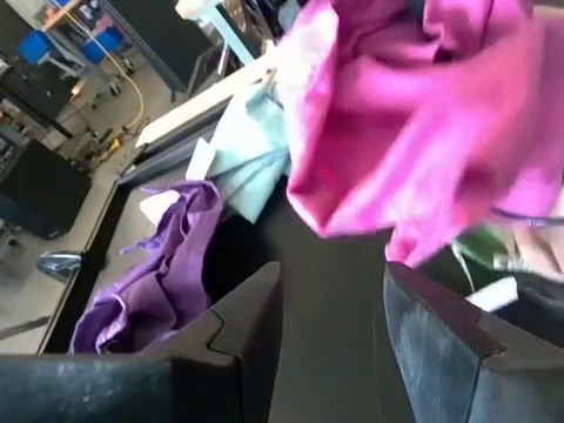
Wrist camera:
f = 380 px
Measured against the claw, the magenta towel @ (390, 174) lies right.
The alignment correction needed for the purple towel @ (155, 300) in the gripper's frame is 13 cm to the left and 11 cm down.
The magenta towel @ (390, 174) lies ahead of the gripper tips, along the gripper axis, by 3 cm.
